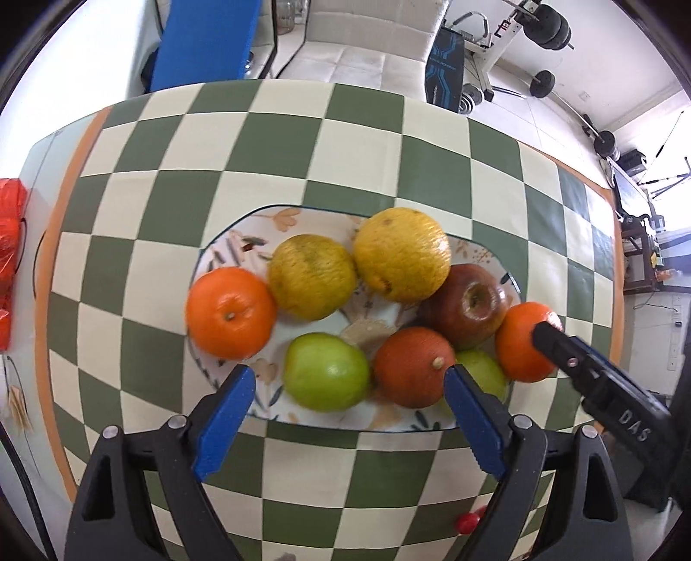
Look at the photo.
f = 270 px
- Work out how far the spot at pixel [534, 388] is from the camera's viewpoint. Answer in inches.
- The spot at pixel [534, 388] sits about 8.8 inches away.
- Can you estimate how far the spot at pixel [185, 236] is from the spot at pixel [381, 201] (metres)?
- Just about 0.174 metres.
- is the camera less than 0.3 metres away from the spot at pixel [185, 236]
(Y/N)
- Y
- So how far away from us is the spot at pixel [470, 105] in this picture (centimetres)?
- It's about 95.6 centimetres away.
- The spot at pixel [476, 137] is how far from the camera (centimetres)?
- Approximately 23.6 centimetres.
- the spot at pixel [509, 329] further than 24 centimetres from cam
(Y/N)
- N
